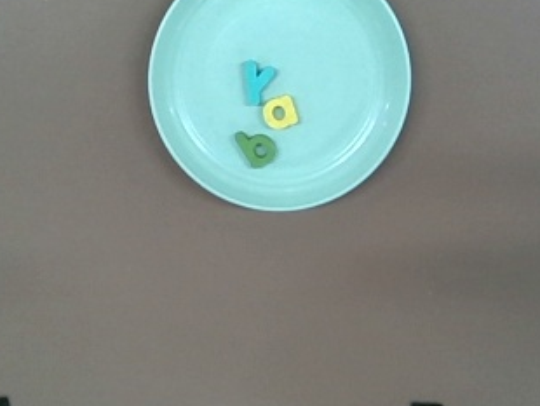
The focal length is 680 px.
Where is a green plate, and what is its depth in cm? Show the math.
Pixel: (288, 11)
Endpoints: (148, 79), (410, 79)
Apparent size = 410 − 148 = 262 px
Physical size ≈ 19.7 cm
Distance = focal length × physical size ÷ apparent size = 680 × 19.7 ÷ 262 = 51.1 cm
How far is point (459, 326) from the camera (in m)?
0.578
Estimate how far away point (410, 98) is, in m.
0.510
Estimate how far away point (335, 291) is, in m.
0.573
